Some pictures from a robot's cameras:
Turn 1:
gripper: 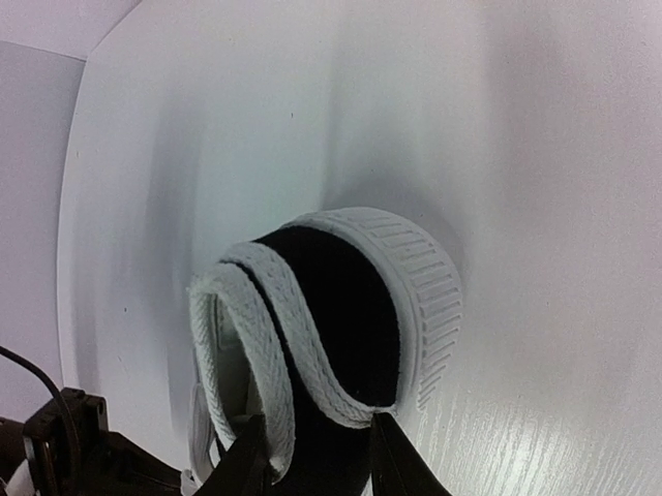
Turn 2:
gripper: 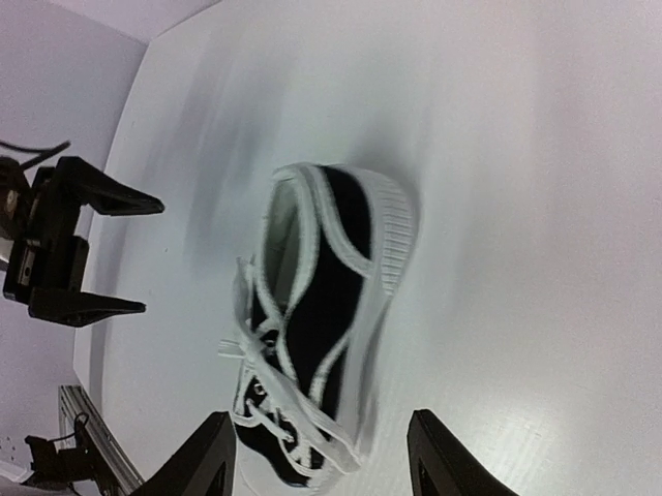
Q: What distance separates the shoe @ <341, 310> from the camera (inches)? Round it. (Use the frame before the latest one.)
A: 4 inches.
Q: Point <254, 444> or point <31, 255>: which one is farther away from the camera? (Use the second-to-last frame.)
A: Point <31, 255>.
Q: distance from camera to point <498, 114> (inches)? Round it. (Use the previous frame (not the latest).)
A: 5 inches.
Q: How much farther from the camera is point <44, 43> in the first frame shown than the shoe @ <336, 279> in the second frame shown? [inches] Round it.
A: 9 inches.
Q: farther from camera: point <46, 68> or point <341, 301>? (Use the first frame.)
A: Point <46, 68>.
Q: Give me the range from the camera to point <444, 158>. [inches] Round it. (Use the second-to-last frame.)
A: 5 inches.
